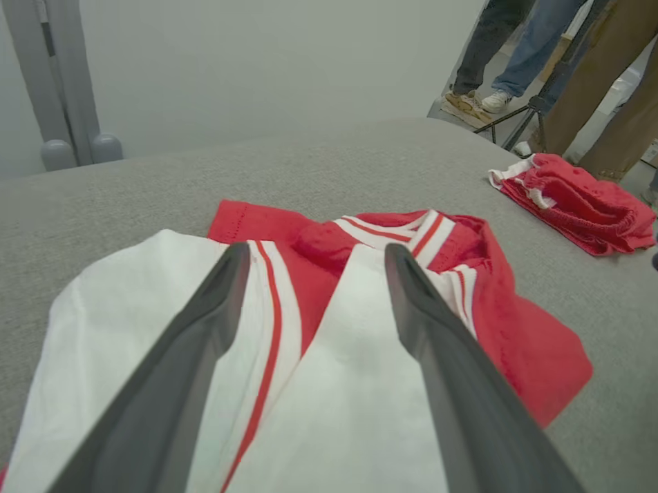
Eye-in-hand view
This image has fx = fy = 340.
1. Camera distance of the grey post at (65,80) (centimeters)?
Approximately 40.7 cm.
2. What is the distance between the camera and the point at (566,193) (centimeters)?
It's 35.3 cm away.
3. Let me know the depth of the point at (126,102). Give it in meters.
Roughly 0.474 m.
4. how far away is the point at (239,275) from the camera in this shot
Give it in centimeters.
About 8.9 cm from the camera.
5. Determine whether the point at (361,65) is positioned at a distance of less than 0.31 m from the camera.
no
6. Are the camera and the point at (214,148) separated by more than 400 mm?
no
